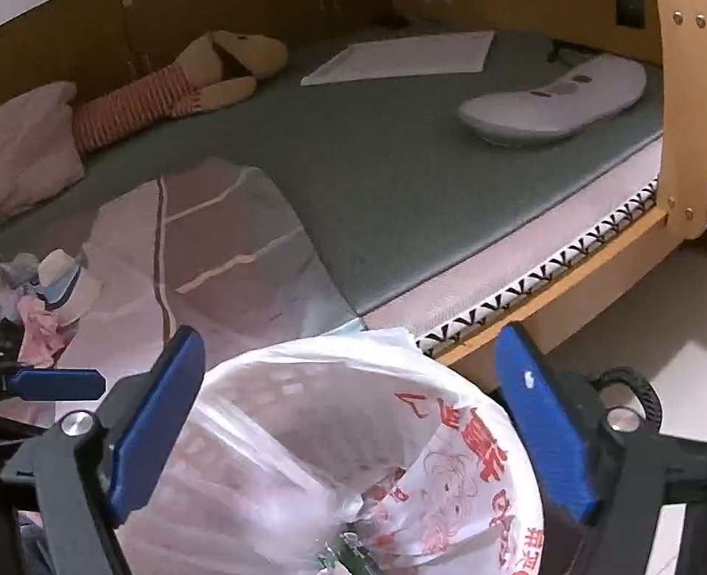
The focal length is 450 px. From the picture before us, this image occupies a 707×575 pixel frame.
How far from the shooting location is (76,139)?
1069 millimetres

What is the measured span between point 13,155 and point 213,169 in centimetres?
67.3

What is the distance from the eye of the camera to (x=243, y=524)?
1.128ft

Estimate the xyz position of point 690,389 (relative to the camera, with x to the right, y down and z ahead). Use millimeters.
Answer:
(591, 210, 628)

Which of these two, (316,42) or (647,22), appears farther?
(316,42)

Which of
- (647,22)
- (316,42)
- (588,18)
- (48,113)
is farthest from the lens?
(316,42)

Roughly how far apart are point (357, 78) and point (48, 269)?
0.869 m

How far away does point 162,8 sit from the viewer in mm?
1271

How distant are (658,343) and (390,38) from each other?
1232 millimetres

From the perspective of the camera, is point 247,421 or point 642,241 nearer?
point 247,421

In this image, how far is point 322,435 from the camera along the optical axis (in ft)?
1.212

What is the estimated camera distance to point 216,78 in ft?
3.825

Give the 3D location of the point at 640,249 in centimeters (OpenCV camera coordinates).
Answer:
(37.8, -3.6, 51.0)

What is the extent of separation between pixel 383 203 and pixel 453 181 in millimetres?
106

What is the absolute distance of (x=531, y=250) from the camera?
1.588ft

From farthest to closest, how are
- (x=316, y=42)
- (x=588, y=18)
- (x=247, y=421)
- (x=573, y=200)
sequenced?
(x=316, y=42) → (x=588, y=18) → (x=573, y=200) → (x=247, y=421)

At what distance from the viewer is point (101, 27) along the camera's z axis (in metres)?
1.214

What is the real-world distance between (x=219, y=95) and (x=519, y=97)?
0.846 metres

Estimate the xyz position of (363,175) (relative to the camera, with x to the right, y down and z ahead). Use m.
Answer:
(0.016, -0.169, 0.674)

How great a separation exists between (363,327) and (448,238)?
0.516 ft

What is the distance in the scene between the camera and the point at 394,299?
0.471m

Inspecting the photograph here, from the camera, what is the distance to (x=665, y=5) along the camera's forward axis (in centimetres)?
34.2

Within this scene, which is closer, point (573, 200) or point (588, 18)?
point (573, 200)
